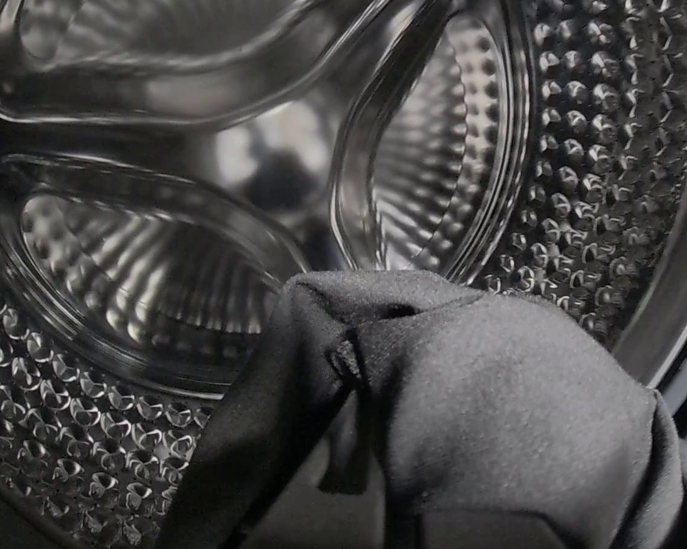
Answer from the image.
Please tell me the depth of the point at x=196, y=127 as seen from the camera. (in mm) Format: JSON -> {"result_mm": 186}
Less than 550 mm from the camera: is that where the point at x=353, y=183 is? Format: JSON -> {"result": true}
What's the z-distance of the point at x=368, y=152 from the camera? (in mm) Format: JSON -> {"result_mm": 225}
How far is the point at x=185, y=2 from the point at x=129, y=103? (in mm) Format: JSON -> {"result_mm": 76}
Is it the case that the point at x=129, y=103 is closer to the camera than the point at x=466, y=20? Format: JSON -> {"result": true}
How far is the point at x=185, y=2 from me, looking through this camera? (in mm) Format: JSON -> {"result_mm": 149}
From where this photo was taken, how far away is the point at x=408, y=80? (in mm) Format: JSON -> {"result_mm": 212}
